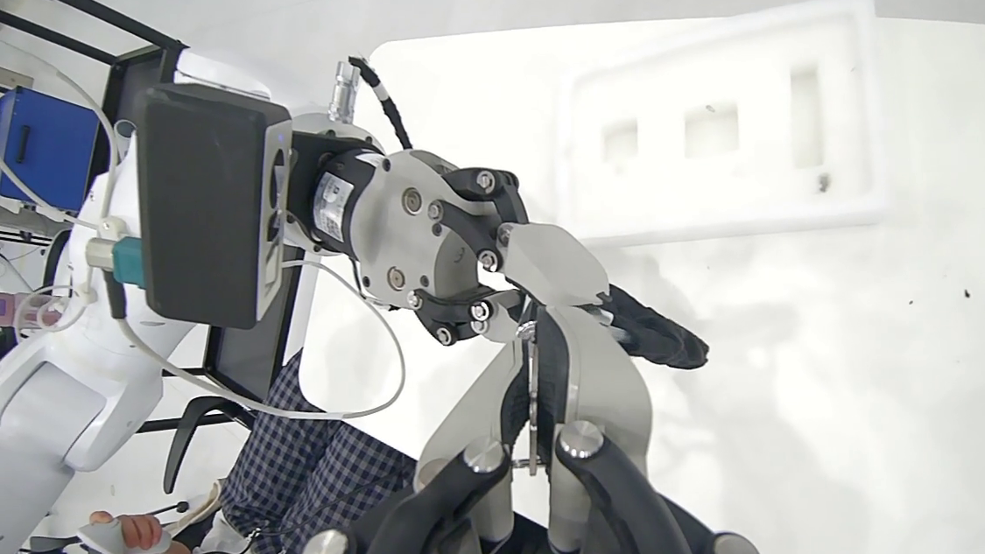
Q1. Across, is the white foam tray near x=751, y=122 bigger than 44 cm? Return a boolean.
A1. False

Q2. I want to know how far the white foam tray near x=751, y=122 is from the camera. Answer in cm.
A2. It's 39.0 cm away.

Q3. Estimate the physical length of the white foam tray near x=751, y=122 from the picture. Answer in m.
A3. 0.308 m or so.

